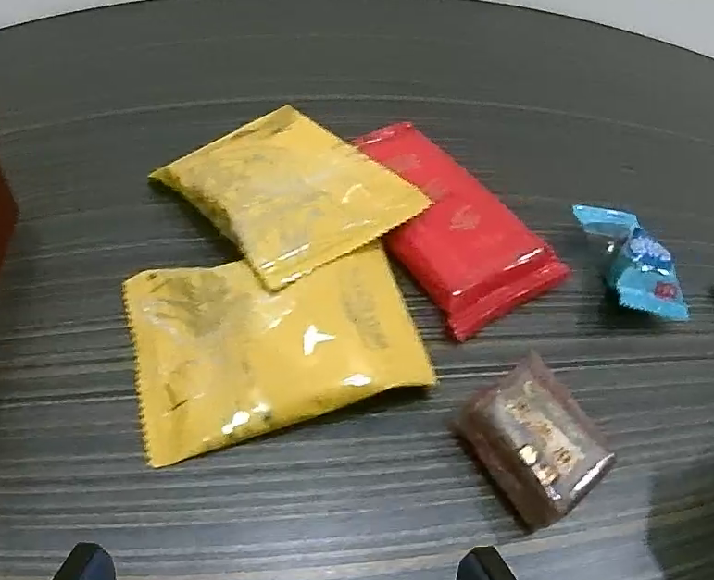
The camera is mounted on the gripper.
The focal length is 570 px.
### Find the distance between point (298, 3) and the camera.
370 mm

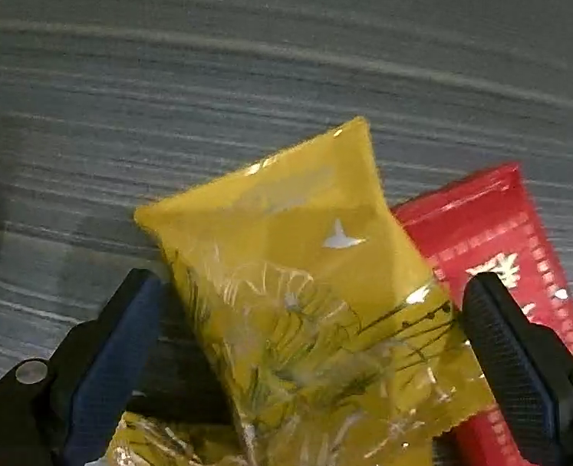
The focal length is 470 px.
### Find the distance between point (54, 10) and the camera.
149 mm

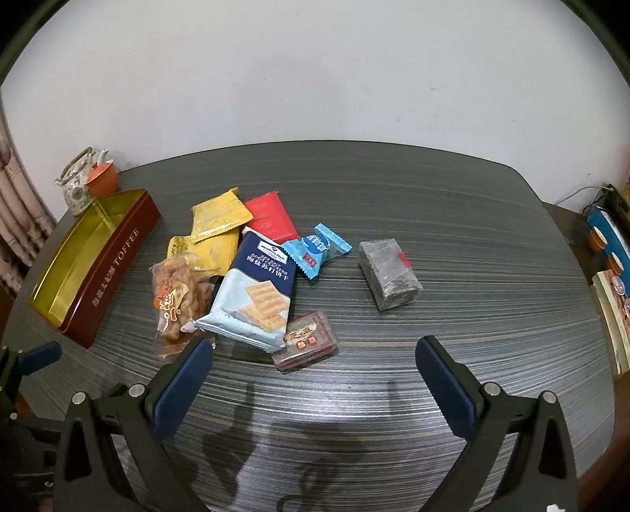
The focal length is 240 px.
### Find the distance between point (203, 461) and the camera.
129 mm

